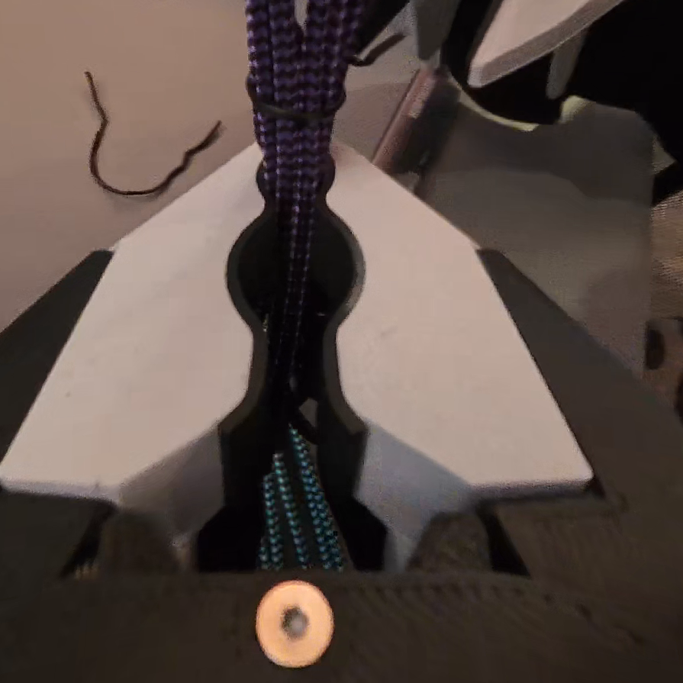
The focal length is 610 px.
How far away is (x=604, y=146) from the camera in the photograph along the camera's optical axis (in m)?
0.290

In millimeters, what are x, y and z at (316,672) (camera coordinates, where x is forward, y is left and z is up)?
(54, 2, -24)

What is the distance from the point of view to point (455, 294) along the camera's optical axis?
89 mm

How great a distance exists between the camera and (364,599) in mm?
57

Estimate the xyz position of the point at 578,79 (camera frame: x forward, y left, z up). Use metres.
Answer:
(0.240, -0.097, 0.108)

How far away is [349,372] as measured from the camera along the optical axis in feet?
0.257

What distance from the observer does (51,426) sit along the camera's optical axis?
7.1 centimetres

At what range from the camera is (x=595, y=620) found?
0.058 metres

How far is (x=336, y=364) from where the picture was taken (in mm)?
79

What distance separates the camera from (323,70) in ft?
0.289

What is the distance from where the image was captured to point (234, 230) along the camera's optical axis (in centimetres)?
9.6

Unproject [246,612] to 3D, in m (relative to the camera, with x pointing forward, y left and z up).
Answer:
(0.056, 0.008, -0.021)
